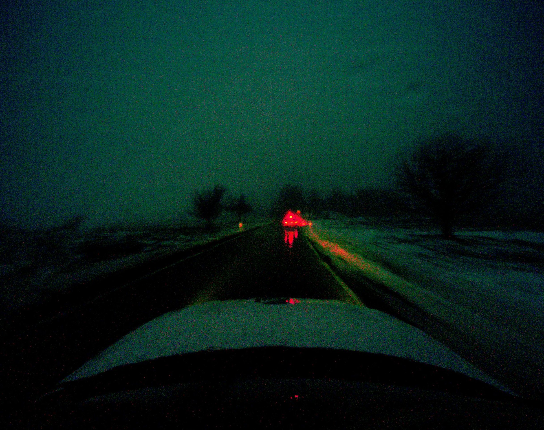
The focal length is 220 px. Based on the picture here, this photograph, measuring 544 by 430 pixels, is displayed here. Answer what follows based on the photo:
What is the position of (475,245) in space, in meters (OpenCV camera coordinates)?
(9.36, 1.37, 10.15)

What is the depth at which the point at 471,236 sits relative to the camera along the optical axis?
12388 mm

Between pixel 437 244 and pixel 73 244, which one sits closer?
pixel 437 244

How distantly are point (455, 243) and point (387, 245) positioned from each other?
299 cm

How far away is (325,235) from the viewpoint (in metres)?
14.9

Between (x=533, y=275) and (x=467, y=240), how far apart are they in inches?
246

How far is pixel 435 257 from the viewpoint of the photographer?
25.4ft

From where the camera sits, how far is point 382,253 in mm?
8148

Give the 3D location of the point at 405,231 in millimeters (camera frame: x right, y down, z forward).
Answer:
(10902, 1346, 17985)

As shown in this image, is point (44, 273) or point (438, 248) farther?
point (438, 248)

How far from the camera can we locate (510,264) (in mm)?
6654

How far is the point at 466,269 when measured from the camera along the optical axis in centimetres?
620

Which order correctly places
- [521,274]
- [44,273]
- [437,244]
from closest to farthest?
[521,274] < [44,273] < [437,244]

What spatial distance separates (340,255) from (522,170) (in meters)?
9.63

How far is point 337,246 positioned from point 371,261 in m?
3.31

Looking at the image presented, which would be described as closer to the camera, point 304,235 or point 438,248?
point 438,248

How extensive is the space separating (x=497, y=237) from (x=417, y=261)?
9.05 m

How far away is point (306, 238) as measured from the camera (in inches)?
587

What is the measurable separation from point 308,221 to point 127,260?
628 inches

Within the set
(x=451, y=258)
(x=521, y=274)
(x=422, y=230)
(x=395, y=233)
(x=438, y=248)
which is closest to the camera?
(x=521, y=274)

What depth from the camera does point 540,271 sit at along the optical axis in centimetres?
584

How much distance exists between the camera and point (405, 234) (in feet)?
51.3

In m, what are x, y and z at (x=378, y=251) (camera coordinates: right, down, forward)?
(4.21, 1.43, 8.68)
